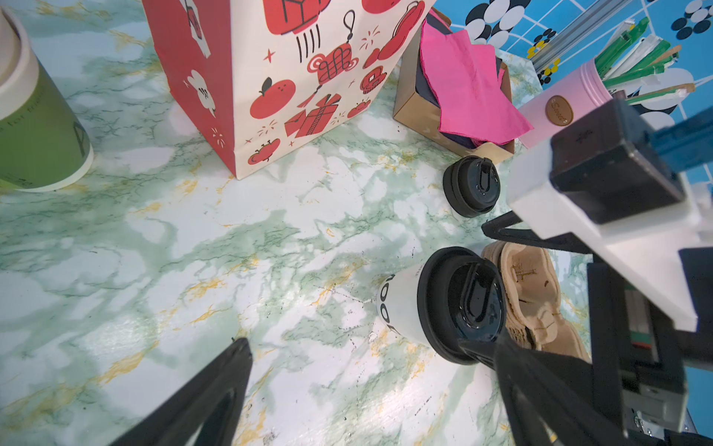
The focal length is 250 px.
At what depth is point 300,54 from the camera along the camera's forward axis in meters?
0.14

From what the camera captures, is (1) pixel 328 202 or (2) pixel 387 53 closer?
(2) pixel 387 53

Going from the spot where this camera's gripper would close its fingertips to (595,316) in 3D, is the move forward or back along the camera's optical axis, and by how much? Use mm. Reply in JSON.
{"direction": "forward", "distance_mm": 35}

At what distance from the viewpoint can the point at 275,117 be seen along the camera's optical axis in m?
0.17

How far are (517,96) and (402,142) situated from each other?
16.72 inches

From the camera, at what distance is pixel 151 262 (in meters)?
0.18

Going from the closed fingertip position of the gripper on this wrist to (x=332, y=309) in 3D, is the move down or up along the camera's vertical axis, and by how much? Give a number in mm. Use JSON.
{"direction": "down", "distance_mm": 44}

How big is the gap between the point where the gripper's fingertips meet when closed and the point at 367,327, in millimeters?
180

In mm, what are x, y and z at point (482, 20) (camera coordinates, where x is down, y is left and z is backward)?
(-346, -219, -497)

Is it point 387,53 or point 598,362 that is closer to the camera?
point 598,362

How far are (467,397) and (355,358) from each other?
169 millimetres

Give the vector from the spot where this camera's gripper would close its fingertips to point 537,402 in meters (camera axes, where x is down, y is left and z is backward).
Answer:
(0.002, -0.049, 0.022)

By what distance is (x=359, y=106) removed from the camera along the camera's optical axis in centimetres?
27.5

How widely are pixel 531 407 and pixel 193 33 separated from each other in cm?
20.0

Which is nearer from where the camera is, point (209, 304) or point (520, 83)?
point (209, 304)

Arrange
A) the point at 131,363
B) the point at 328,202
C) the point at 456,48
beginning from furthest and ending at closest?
the point at 456,48 → the point at 328,202 → the point at 131,363

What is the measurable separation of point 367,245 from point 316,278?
6.4 cm

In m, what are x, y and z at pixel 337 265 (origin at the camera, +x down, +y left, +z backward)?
(0.057, 0.035, -0.255)

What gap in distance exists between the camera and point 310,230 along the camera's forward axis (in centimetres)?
24.7

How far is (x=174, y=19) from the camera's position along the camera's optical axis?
0.13 meters

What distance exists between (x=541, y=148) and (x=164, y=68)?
0.26 meters

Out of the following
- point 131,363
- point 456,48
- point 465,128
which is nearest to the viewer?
point 131,363

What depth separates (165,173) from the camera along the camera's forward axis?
0.19 metres

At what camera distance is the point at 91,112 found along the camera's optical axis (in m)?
0.18

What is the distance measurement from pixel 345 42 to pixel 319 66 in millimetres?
21

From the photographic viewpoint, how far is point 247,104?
141mm

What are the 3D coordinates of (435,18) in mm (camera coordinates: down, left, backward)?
(-230, -83, -329)
